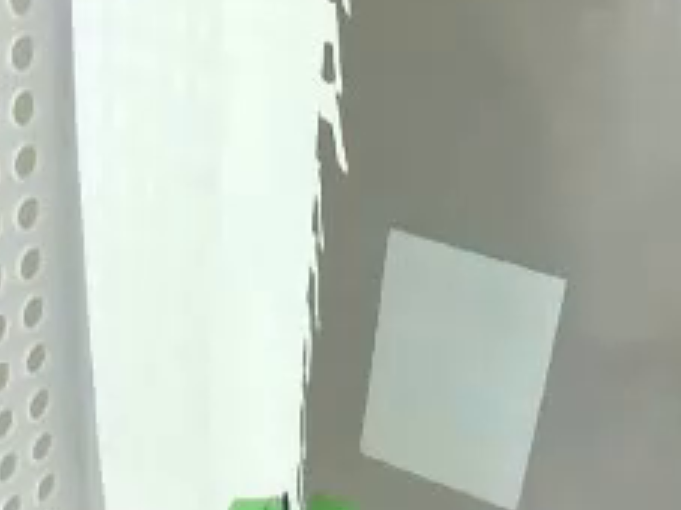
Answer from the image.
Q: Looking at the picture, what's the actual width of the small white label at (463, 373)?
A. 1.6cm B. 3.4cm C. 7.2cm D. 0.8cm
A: B.
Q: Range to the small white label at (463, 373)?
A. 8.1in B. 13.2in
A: A.
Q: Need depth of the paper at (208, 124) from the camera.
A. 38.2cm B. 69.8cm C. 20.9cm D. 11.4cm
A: C.
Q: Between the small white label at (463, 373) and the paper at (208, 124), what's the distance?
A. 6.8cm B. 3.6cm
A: A.
